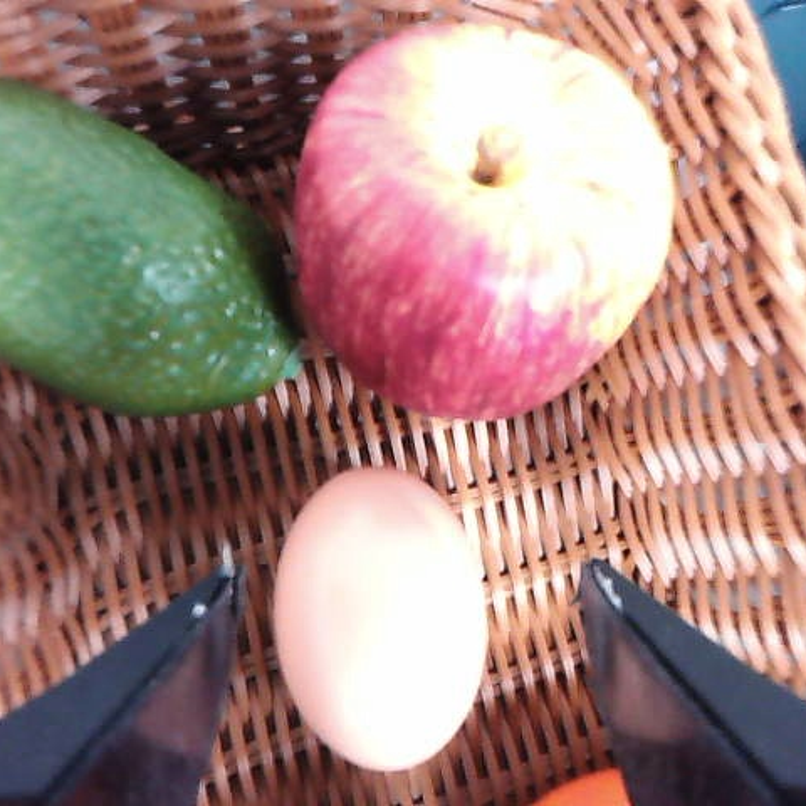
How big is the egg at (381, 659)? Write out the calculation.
Physical size ≈ 5.8 cm
Endpoints: (381, 469), (381, 769)
Apparent size = 769 - 469 = 300 px
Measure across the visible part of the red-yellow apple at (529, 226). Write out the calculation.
Physical size ≈ 6.5 cm
Endpoints: (297, 202), (667, 241)
Apparent size = √((667 - 297)² + (241 - 202)²) = 372 px
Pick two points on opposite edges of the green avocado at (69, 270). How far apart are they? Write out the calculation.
Physical size ≈ 4.6 cm
Endpoints: (18, 366), (141, 139)
Apparent size = √((141 - 18)² + (366 - 139)²) = 258 px
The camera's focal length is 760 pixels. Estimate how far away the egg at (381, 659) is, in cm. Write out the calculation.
Depth = focal length · physical size / apparent size = 760 · 5.8 / 300 = 14.7 cm
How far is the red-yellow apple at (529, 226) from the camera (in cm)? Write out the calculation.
Depth = focal length · physical size / apparent size = 760 · 6.5 / 372 = 13.3 cm
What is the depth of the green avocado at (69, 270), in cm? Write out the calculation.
Depth = focal length · physical size / apparent size = 760 · 4.6 / 258 = 13.6 cm
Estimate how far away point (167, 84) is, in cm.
16.7
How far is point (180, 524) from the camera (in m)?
0.178
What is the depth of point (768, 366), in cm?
15.3
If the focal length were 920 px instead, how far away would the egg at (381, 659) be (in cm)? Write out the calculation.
Depth = focal length · physical size / apparent size = 920 · 5.8 / 300 = 17.8 cm
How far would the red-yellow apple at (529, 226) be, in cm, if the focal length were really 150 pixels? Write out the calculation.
Depth = focal length · physical size / apparent size = 150 · 6.5 / 372 = 2.6 cm
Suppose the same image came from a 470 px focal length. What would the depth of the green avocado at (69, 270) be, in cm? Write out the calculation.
Depth = focal length · physical size / apparent size = 470 · 4.6 / 258 = 8.4 cm
